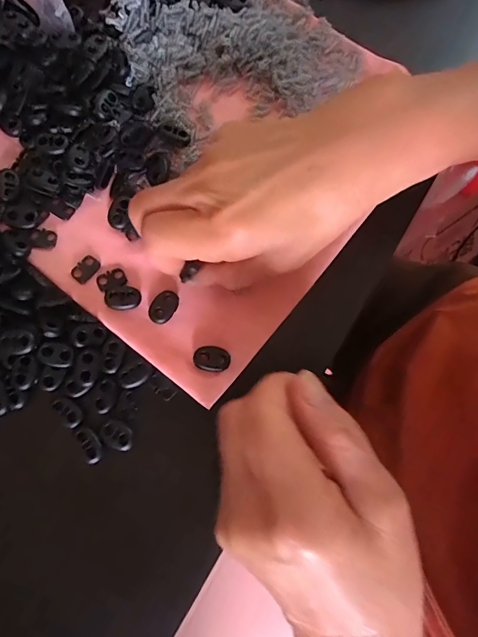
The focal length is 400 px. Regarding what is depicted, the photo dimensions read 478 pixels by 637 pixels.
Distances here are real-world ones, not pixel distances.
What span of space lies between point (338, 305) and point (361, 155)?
723 mm

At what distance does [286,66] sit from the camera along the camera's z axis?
0.909 ft

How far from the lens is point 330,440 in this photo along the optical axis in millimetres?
164

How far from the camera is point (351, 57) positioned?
11.40 inches

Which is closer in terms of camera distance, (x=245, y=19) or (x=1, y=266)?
(x=1, y=266)

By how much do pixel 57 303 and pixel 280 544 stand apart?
173mm

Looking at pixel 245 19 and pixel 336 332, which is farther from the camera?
pixel 336 332

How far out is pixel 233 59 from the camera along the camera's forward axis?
273mm

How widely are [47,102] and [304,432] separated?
250mm

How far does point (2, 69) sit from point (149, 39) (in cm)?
9.8

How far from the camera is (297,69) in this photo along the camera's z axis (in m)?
0.28

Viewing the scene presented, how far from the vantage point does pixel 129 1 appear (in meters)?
0.26

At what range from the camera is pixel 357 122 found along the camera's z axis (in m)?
0.19

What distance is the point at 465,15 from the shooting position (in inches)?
21.83

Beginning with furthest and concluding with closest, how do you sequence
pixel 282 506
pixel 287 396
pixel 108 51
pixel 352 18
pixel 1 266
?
pixel 352 18 → pixel 108 51 → pixel 1 266 → pixel 287 396 → pixel 282 506

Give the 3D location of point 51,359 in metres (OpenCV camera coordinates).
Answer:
(-0.108, 0.024, 0.221)

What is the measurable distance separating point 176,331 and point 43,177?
131 mm

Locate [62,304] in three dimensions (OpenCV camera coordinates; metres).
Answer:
(-0.105, -0.008, 0.229)

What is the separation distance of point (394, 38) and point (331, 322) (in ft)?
1.68

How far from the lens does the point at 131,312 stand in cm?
24.1

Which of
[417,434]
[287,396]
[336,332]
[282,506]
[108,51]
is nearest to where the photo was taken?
[282,506]

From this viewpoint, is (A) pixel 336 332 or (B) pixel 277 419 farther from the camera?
(A) pixel 336 332

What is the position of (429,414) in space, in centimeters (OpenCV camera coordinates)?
(14.7, 7.5, 32.3)
